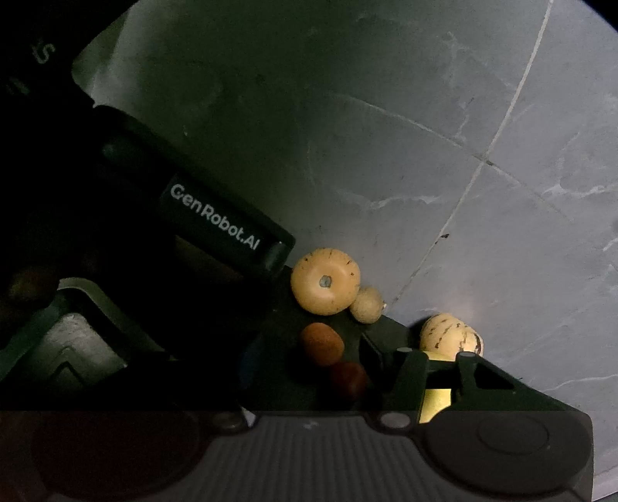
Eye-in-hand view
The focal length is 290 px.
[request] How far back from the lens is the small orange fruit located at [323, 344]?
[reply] 16.0 centimeters
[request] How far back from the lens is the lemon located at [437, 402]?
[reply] 12.3 centimeters
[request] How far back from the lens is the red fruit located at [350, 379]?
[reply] 15.5 centimeters
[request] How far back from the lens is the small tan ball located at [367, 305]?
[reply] 19.3 centimeters
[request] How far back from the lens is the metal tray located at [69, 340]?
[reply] 13.6 centimeters
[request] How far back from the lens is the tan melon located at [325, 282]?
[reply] 18.4 centimeters
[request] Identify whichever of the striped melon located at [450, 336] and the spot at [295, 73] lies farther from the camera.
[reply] the striped melon located at [450, 336]
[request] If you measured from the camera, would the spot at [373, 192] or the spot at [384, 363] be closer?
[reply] the spot at [384, 363]
